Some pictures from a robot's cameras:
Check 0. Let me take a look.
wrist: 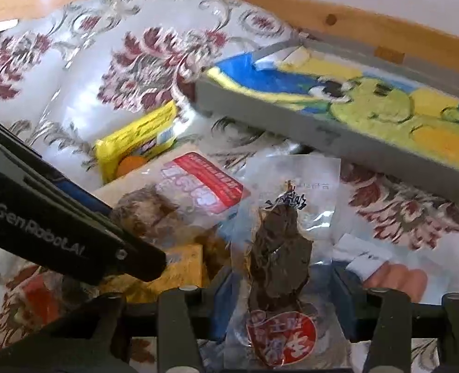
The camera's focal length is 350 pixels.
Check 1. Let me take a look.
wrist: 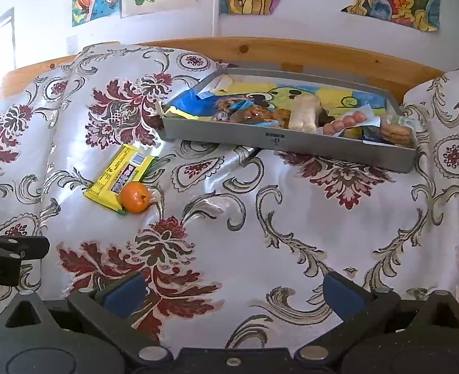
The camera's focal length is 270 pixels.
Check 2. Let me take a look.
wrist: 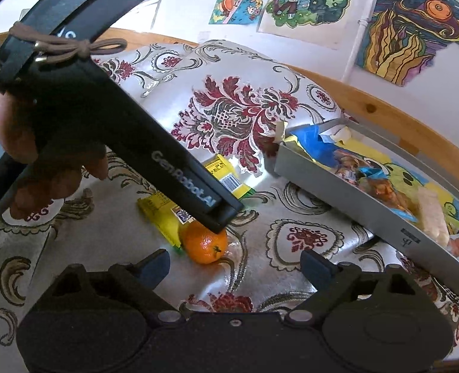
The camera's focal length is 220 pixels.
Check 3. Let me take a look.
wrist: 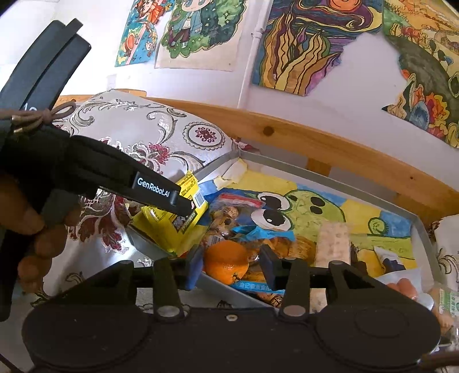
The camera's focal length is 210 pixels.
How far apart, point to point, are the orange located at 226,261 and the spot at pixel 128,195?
73 millimetres.

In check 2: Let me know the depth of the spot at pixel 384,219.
171 millimetres.

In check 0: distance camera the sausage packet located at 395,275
222 millimetres.

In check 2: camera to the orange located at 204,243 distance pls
165 millimetres.

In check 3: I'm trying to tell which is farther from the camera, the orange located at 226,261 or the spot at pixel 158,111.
The spot at pixel 158,111.

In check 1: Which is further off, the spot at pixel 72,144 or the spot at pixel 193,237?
The spot at pixel 72,144.

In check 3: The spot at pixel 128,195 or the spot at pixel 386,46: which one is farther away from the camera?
The spot at pixel 386,46.

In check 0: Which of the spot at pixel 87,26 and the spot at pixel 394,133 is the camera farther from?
The spot at pixel 87,26.

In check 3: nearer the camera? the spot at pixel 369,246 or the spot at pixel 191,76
The spot at pixel 369,246.

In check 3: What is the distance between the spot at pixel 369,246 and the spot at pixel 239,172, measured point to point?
237 millimetres.

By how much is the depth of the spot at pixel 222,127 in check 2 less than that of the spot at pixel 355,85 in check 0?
183 millimetres.

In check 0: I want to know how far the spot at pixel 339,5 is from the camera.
498 millimetres.

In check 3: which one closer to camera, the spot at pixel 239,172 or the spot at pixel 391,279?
The spot at pixel 391,279.

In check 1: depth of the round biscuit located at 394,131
288 millimetres.

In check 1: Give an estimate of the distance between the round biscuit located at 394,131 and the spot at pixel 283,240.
193 millimetres.

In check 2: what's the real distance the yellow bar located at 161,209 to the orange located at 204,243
49 millimetres.

